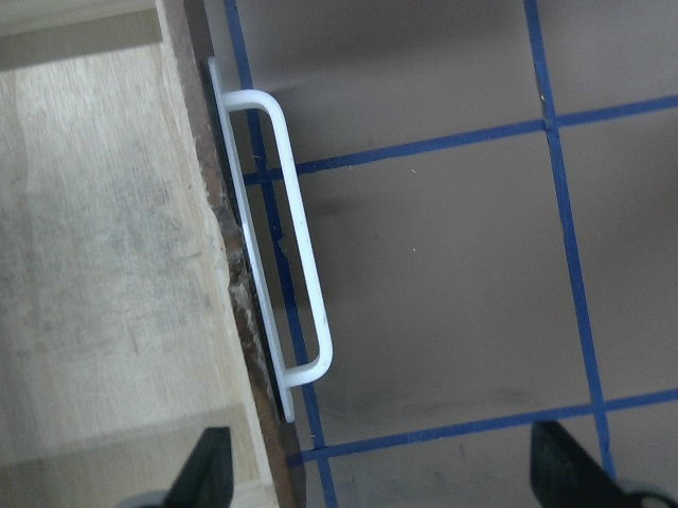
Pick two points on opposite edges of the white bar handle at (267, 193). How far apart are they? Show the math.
Real size ≈ 16.4 cm
Edge pixels: (246, 90), (308, 382)
Apparent size = √((308 - 246)² + (382 - 90)²) = 299 px
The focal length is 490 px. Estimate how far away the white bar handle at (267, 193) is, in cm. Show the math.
Distance = focal length · real size / apparent size = 490 · 16.4 / 299 = 26.9 cm
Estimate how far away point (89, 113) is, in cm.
29.9
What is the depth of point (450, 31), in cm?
40.2
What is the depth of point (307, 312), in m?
0.42
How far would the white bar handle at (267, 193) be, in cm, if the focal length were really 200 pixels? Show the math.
Distance = focal length · real size / apparent size = 200 · 16.4 / 299 = 11.0 cm
